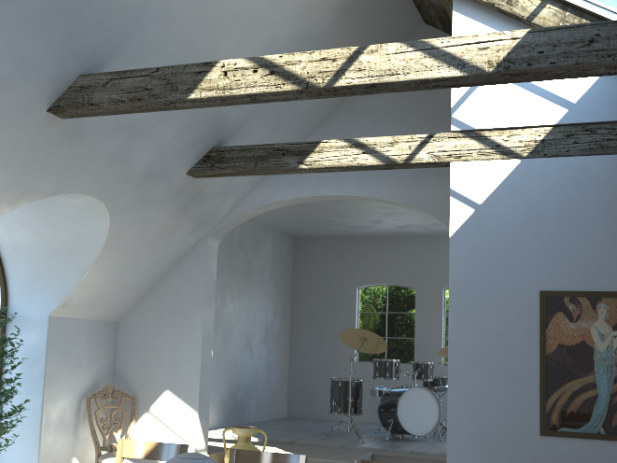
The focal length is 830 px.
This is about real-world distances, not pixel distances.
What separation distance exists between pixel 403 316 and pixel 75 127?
26.9 ft

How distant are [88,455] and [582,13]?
6101 millimetres

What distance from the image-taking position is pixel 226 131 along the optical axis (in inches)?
285

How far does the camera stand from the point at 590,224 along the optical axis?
612cm

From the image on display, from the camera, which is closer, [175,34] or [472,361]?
[175,34]

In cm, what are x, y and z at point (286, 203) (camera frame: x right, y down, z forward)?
(-23, -29, 848)

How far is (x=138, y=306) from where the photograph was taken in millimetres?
8748

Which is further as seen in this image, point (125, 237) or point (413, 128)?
point (413, 128)

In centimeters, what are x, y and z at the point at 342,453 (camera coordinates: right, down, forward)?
(37, 245, 914)

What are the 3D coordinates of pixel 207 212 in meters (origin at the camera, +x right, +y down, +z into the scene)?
(-1.00, -0.19, 8.20)

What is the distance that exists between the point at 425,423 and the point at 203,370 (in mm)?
3390

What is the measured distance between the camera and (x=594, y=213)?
241 inches

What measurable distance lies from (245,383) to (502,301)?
635 cm

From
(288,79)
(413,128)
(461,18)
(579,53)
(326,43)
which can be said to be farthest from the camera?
(413,128)

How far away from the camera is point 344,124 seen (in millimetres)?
8252

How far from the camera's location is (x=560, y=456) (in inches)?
234

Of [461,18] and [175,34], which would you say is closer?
[175,34]

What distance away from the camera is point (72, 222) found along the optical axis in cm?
724

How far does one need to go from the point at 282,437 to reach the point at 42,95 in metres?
6.10

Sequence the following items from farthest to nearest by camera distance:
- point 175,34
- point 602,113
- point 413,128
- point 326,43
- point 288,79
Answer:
point 413,128 → point 326,43 → point 602,113 → point 175,34 → point 288,79

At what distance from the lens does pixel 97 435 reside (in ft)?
27.6

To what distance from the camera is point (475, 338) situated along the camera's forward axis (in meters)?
6.27

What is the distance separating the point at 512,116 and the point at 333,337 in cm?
748
